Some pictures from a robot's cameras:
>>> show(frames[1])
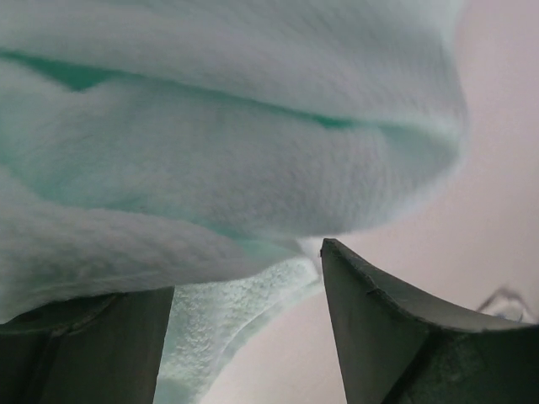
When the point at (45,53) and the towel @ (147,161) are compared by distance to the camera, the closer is the point at (45,53).
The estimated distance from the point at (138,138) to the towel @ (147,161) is 0.8cm.
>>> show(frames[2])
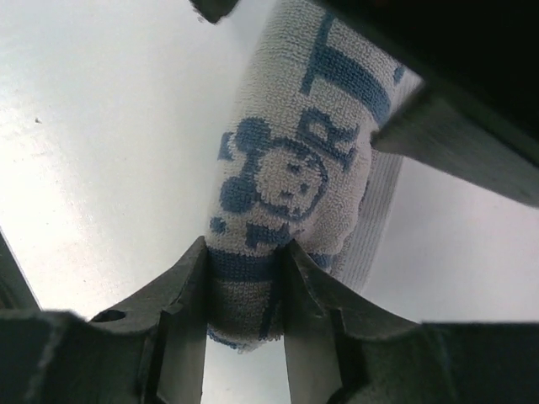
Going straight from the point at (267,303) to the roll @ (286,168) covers 4.5cm.
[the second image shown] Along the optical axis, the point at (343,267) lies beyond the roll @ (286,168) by 6.0cm.
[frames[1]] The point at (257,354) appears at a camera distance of 21.2cm.
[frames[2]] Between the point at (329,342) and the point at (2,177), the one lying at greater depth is the point at (2,177).
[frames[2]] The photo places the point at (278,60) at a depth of 11.5cm.
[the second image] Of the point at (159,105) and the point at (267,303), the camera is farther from the point at (159,105).
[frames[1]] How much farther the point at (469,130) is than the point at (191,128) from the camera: 5.4cm.
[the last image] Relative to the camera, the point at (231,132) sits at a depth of 11.9cm.
